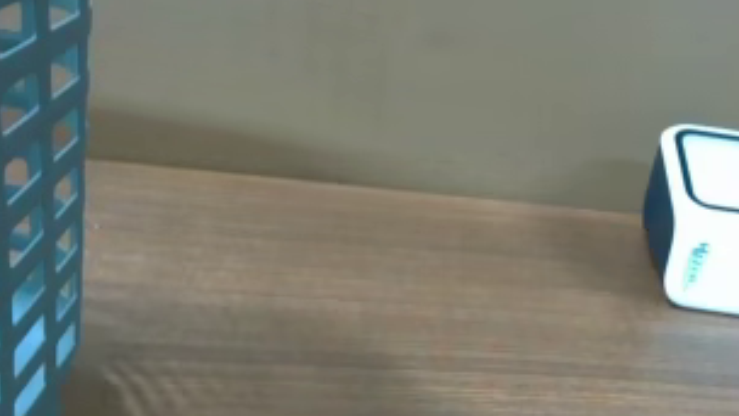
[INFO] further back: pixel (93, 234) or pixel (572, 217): pixel (572, 217)
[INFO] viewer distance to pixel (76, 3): 280mm
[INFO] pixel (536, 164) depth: 624mm
